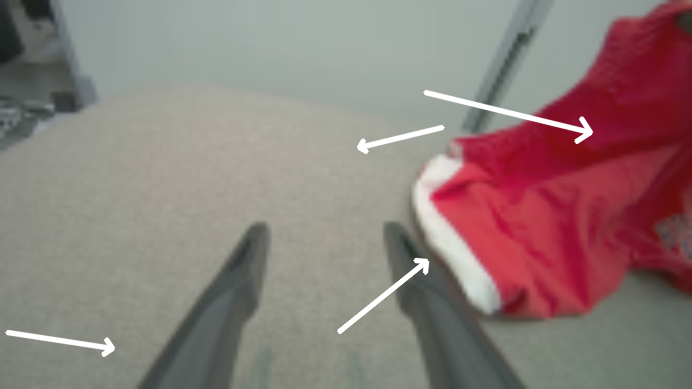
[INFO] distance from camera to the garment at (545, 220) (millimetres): 223
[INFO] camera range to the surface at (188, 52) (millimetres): 613
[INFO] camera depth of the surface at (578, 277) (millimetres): 202
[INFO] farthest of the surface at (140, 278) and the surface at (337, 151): surface at (337, 151)
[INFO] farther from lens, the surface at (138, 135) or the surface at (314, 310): surface at (138, 135)
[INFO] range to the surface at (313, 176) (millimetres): 261
